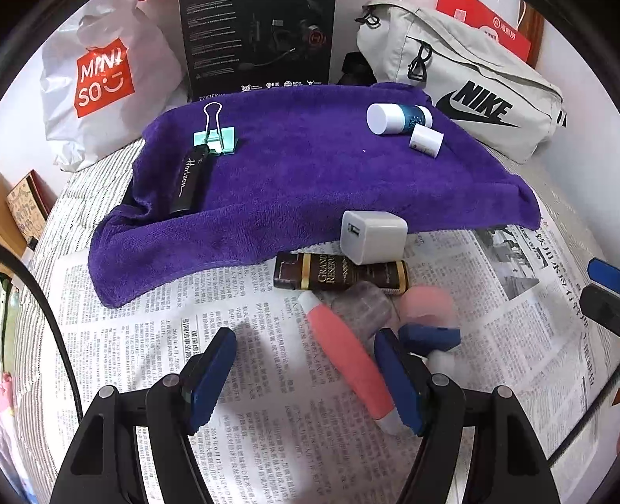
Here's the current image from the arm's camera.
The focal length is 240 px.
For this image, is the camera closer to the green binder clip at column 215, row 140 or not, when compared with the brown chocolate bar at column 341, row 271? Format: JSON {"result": false}
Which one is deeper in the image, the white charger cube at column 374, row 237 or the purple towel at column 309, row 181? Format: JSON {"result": "purple towel"}
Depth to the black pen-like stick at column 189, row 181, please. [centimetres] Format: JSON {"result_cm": 16.5}
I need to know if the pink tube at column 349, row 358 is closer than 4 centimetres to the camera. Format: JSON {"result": false}
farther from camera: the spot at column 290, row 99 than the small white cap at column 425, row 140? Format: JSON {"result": true}
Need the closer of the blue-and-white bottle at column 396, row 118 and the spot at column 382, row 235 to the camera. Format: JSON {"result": "spot at column 382, row 235"}
